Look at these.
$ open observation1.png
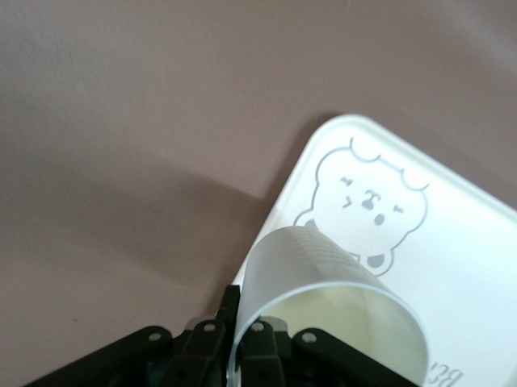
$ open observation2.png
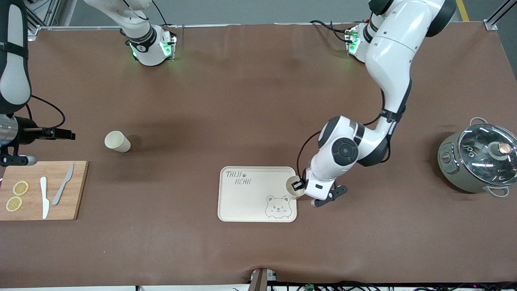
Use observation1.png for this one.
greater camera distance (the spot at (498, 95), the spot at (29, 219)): spot at (498, 95)
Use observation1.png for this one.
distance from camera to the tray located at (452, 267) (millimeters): 266
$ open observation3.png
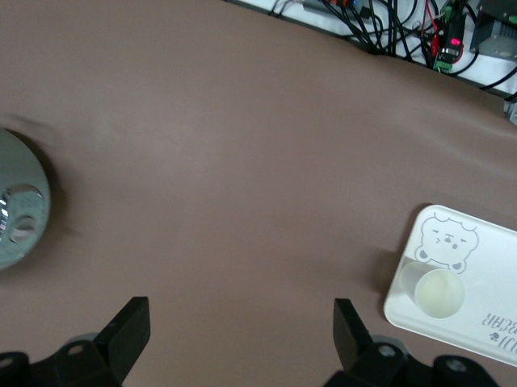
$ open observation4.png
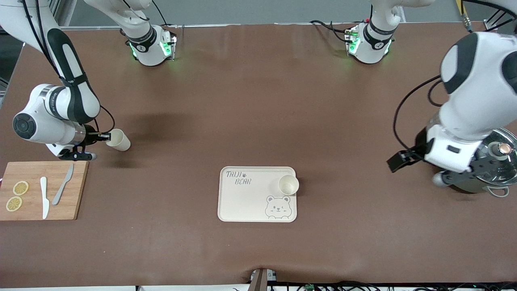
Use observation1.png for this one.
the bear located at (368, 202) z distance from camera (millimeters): 242
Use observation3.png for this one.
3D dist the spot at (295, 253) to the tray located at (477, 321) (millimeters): 339
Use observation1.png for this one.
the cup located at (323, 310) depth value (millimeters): 190
